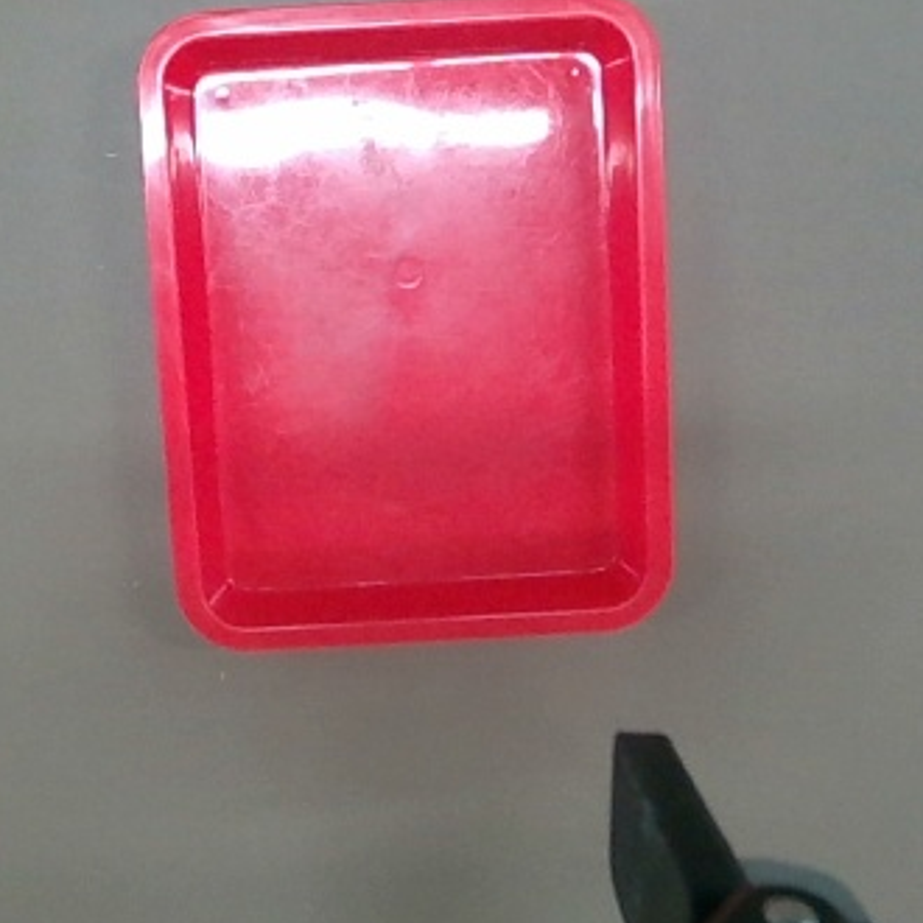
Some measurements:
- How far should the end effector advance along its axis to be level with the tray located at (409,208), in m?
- About 0.426m.
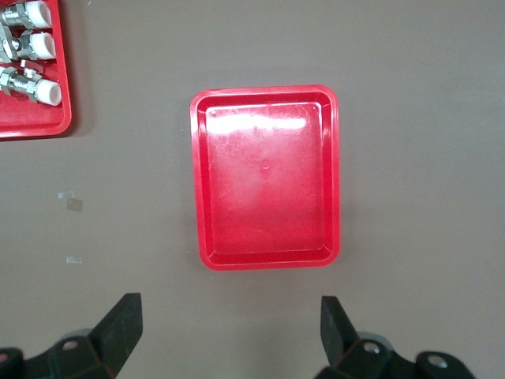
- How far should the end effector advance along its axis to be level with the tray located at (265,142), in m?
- About 0.423m.
